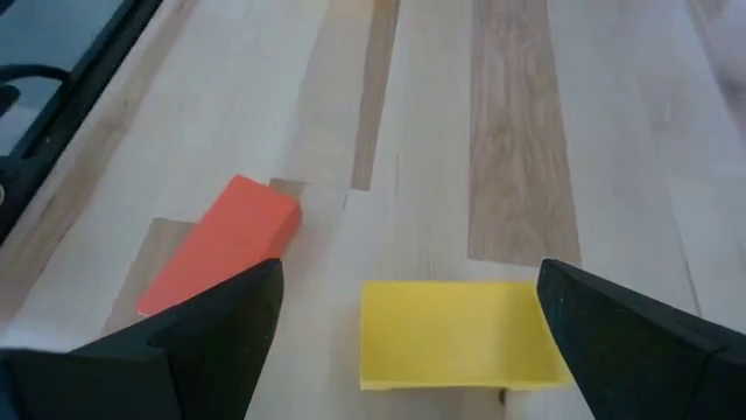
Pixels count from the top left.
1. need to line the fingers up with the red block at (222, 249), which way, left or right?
Left, as far as I can tell.
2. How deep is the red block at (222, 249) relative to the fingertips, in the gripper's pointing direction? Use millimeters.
24 millimeters.
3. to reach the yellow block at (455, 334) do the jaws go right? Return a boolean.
true
